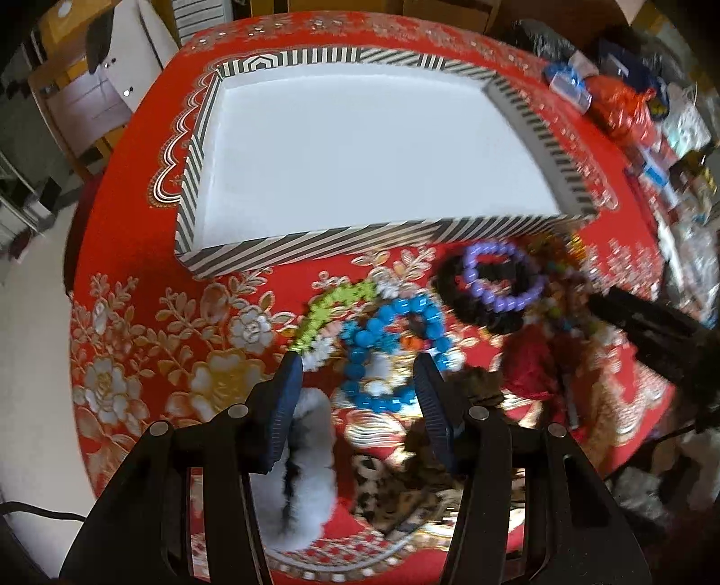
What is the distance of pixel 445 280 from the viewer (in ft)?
0.563

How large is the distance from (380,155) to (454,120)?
0.358ft

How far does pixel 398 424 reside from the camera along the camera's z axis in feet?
0.474

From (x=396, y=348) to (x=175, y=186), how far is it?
0.203m

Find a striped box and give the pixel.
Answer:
(314, 251)

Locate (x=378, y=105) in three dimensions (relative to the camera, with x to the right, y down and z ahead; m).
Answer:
(0.020, -0.178, 0.218)

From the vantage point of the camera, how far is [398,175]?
193mm

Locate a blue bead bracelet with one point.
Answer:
[391, 324]

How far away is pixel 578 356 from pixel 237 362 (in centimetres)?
24.3

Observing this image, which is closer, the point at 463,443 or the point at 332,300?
the point at 463,443

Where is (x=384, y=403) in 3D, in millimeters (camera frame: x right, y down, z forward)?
(15, 60, 143)

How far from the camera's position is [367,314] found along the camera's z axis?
0.527 ft

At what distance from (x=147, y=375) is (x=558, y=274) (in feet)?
1.028

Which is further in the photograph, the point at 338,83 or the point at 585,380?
the point at 338,83

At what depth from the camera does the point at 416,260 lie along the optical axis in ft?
0.576

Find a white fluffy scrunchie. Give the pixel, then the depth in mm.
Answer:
[311,432], 103 mm

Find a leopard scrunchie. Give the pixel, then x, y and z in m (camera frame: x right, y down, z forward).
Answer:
(386, 495), at (0.013, 0.088, 0.098)

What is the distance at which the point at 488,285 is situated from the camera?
0.177 metres

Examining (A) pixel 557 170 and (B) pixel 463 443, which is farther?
(A) pixel 557 170

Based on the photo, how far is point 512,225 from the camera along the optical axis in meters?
0.165

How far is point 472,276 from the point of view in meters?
0.157
